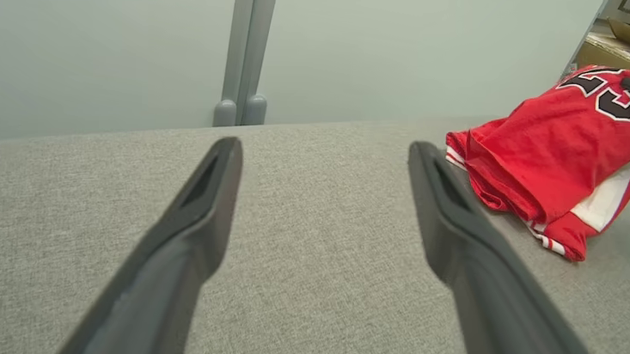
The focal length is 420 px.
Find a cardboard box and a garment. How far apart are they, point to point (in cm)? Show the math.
Cardboard box: pixel (620, 47), depth ~ 108.8 cm
Garment: pixel (559, 161), depth ~ 39.5 cm
Offset across the image ~ 63.6 cm
Depth offset = 108.8 - 39.5 = 69.3 cm
Straight-line distance = sqrt(offset across the image**2 + depth offset**2) = sqrt(63.6**2 + 69.3**2) = 94.1 cm
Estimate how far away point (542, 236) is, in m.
0.366
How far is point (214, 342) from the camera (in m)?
0.219
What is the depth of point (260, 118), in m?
0.751
